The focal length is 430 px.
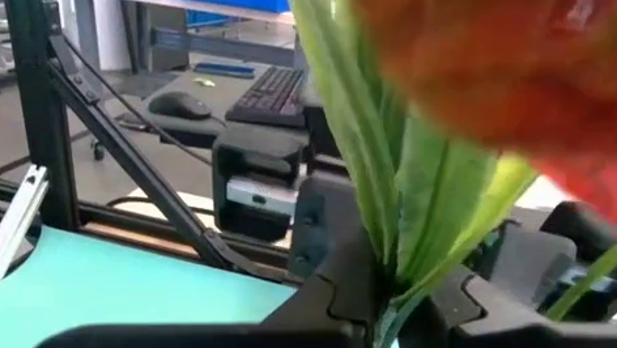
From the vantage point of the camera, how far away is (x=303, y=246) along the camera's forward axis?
0.176 meters

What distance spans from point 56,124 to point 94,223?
5.81 inches

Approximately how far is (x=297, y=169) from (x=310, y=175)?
11 mm

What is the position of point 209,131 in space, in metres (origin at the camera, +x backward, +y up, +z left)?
(-0.805, 0.079, 0.182)

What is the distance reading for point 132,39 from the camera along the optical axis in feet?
9.589

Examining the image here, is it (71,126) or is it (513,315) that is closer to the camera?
(513,315)

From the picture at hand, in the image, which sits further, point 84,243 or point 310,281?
point 84,243

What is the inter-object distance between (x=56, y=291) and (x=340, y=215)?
436 mm

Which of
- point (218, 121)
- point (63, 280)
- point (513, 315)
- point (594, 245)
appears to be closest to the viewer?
point (513, 315)

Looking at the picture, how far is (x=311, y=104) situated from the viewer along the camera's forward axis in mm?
803

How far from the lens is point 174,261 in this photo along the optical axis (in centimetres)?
53.1

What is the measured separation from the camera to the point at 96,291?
48.2cm

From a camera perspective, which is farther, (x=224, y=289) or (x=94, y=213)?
(x=94, y=213)

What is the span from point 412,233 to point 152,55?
10.434 ft

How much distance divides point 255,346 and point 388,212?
4.8 centimetres

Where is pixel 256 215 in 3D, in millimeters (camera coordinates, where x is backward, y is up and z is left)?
(-184, -18, 22)

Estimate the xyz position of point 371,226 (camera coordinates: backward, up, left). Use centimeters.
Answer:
(-8.3, -1.0, -1.3)

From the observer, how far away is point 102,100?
19.19 inches

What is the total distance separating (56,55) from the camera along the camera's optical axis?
18.02 inches

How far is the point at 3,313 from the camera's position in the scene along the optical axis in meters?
0.451

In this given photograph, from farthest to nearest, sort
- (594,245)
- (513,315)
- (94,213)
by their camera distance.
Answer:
(94,213) → (594,245) → (513,315)

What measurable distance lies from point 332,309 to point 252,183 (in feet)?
0.393

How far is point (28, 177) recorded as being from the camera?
1.696 ft
